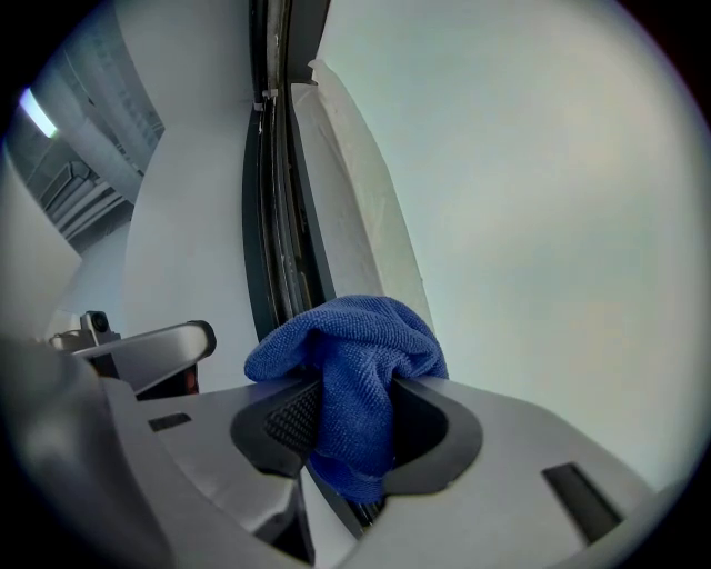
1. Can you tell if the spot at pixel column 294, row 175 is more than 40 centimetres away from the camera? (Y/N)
N
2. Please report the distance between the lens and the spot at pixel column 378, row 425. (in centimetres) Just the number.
7.6
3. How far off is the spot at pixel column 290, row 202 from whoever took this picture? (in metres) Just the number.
0.147
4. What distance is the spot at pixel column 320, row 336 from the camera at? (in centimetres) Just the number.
8.9
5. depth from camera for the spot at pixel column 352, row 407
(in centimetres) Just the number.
7.8
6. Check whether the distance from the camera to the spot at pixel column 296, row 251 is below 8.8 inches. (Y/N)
Y
